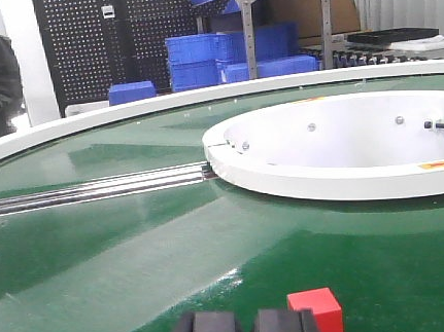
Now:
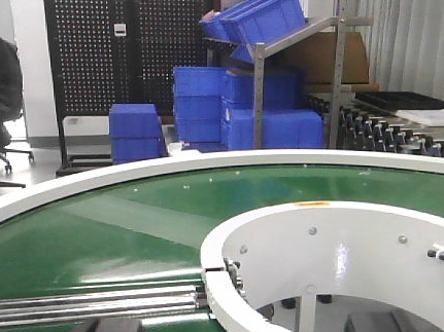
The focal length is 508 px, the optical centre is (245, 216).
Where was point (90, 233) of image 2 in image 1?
[98, 151]
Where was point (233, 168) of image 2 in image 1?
[231, 98]
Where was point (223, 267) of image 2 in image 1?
[225, 143]
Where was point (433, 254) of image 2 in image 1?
[429, 125]
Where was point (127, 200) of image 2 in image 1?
[131, 129]
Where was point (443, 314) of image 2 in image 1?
out of view
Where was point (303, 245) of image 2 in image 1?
[304, 142]
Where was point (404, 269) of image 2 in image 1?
[404, 149]
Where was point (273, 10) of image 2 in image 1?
out of view
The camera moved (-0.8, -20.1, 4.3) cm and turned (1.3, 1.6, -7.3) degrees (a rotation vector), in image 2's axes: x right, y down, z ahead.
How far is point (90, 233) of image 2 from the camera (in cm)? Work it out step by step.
Same point in image 1: (98, 151)
Lens distortion: small
With the camera's turn undone = (98, 151) rotated by (-1.3, -1.6, 7.3) degrees = (92, 143)
Parallax in y = 143 − 233 = -90 px
Pixels from centre = 143 − 216 = -73 px
Depth = (focal length × move down − pixels from centre × move ahead) ÷ parallax = (508 × (-20.1) − (-73) × 4.3) ÷ (-90) = (-10210.8 − (-313.9)) ÷ (-90) = -9896.9 ÷ (-90) = 110.0 cm
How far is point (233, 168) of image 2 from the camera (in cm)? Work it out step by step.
Same point in image 1: (231, 98)
Lens distortion: small
With the camera's turn undone = (231, 98) rotated by (-1.3, -1.6, 7.3) degrees = (231, 108)
Parallax in y = 108 − 168 = -60 px
Pixels from centre = 108 − 216 = -108 px
Depth = (focal length × move down − pixels from centre × move ahead) ÷ parallax = (508 × (-20.1) − (-108) × 4.3) ÷ (-60) = (-10210.8 − (-464.4)) ÷ (-60) = -9746.4 ÷ (-60) = 162.4 cm
